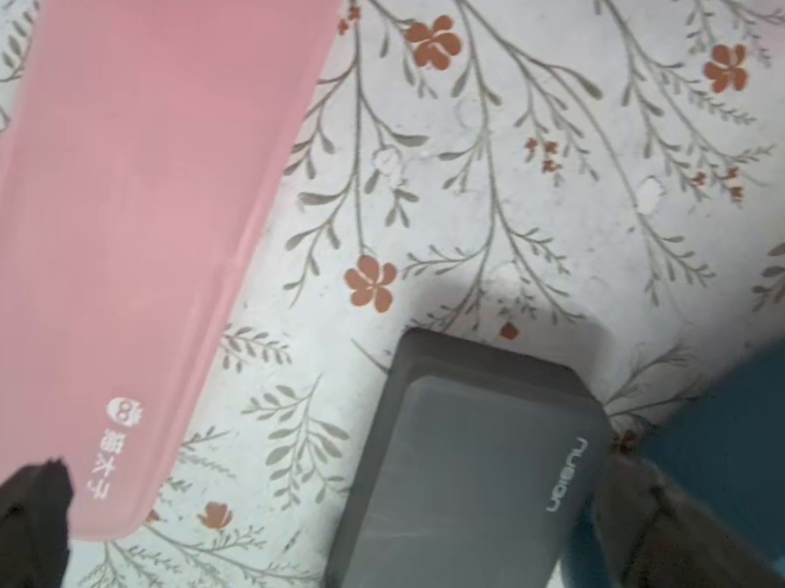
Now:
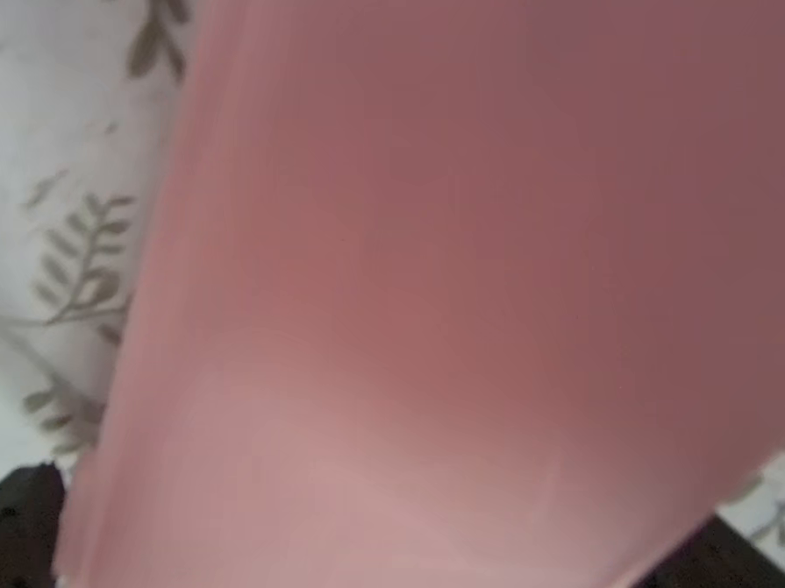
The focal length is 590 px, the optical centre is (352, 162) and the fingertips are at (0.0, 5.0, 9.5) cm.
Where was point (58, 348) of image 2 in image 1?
[9, 97]
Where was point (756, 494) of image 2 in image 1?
[379, 184]
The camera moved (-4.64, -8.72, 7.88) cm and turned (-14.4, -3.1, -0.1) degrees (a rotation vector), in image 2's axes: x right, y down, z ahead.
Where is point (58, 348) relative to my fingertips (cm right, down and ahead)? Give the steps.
Match in image 1: (9, 97)
Lens distortion: small
Corrected for the turn = (9, 97) rotated by (14.4, 3.1, 0.1) degrees = (31, -57)
Parallax in y = -57 - 348 = -405 px
Pixels from centre = -57 - 162 = -219 px
Depth = (focal length × move down - pixels from centre × move ahead) / parallax = (590 × (-8.72) - (-219) × 7.88) / (-405) = (-5144.8 - (-1725.72)) / (-405) = -3419.08 / (-405) = 8.4 cm
Right of the camera ≈ -4.2 cm
Down from the camera ≈ 2.5 cm
Offset = (right, down, depth) - fingertips = (-4.2, 2.5, 8.4) - (0.0, 5.0, 9.5) = (-4.2, -2.5, -1.1) cm
Would the fingertips close on that exact spot? no
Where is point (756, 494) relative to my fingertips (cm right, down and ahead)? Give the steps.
Match in image 1: (379, 184)
Lens distortion: small
Corrected for the turn = (379, 184) rotated by (14.4, 3.1, 0.1) degrees = (412, 34)
Parallax in y = 34 - 494 = -460 px
Pixels from centre = 34 - 162 = -128 px
Depth = (focal length × move down - pixels from centre × move ahead) / parallax = (590 × (-8.72) - (-128) × 7.88) / (-460) = (-5144.8 - (-1008.64)) / (-460) = -4136.16 / (-460) = 9.0 cm
Right of the camera ≈ 6.2 cm
Down from the camera ≈ 4.8 cm
Offset = (right, down, depth) - fingertips = (6.2, 4.8, 9.0) - (0.0, 5.0, 9.5) = (6.2, -0.2, -0.5) cm
Would the fingertips close on that exact spot? no
